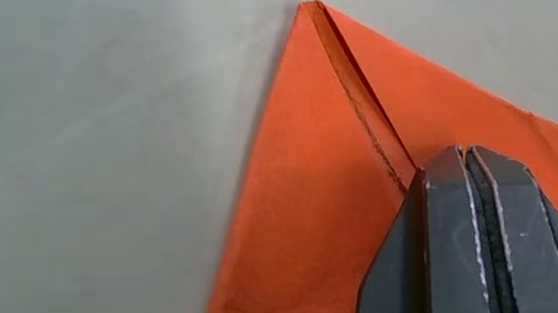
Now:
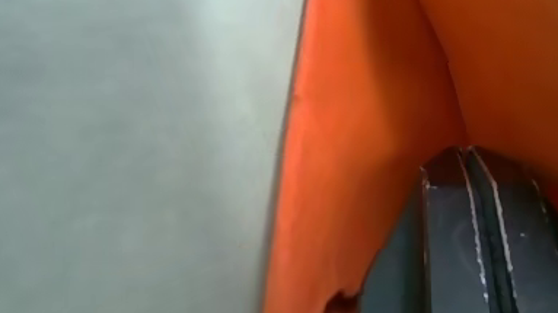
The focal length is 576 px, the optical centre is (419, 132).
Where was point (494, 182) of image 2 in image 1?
on the gripper
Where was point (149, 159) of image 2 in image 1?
out of view
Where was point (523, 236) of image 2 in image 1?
on the gripper
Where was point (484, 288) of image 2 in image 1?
on the gripper
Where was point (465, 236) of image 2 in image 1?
on the gripper
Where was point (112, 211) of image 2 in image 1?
out of view
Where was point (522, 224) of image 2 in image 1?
on the gripper
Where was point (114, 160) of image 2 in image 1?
out of view
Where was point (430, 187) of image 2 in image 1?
on the gripper
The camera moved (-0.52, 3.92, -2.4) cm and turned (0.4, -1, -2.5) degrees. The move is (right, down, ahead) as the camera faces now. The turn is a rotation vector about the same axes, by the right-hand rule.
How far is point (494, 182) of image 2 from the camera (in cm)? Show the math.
In image 1: it moves with the camera, so can't triangulate
Depth by eye ≈ 7.9 cm
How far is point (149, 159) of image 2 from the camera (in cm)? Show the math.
In image 1: out of view, so can't triangulate
Depth by eye ≈ 7.7 cm
